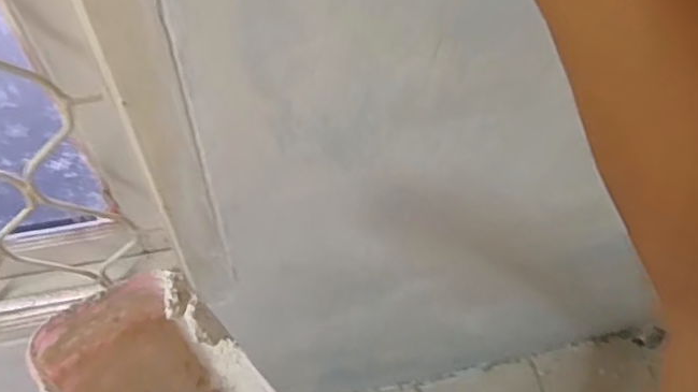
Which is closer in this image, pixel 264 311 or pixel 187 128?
pixel 187 128

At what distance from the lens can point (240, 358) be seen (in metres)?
0.398

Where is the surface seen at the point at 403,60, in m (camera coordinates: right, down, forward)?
(0.044, -0.108, 0.505)

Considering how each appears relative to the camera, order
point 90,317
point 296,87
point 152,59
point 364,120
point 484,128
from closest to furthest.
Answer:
point 90,317 < point 152,59 < point 296,87 < point 364,120 < point 484,128

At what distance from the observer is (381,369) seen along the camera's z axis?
4.367ft

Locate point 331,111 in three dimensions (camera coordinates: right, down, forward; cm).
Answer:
(-1.5, -7.3, 54.1)

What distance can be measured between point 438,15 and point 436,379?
1.164 metres

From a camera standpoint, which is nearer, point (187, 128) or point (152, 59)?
point (152, 59)

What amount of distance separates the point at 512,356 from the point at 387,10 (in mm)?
1233

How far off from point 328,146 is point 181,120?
14.2 centimetres

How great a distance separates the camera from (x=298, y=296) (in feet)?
2.831

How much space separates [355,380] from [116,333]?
1.006 meters

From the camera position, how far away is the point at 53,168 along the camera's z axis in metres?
0.634

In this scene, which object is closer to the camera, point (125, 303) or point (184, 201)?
point (125, 303)

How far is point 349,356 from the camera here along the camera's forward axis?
3.902 feet

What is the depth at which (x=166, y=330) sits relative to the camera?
1.485 ft

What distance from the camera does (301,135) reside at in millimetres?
560

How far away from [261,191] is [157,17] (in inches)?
9.51

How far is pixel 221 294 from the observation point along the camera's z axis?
0.802m

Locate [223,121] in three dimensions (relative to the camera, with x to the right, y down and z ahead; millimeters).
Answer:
(-105, -60, 514)

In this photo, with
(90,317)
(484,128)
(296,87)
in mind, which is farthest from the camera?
(484,128)

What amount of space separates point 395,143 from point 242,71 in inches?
7.28

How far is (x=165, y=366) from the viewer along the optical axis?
0.440 m
